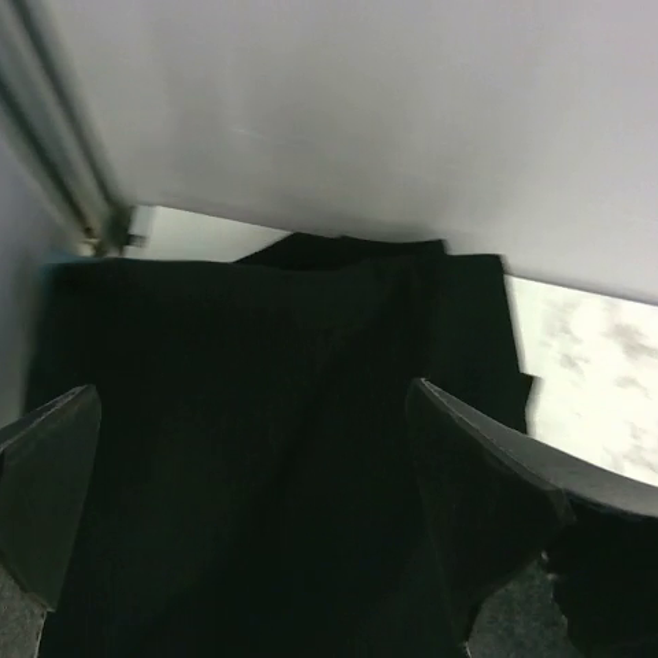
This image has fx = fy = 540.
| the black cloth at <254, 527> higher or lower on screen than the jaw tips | lower |
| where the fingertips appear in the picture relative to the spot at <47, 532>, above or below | above |
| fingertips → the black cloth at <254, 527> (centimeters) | 15 |
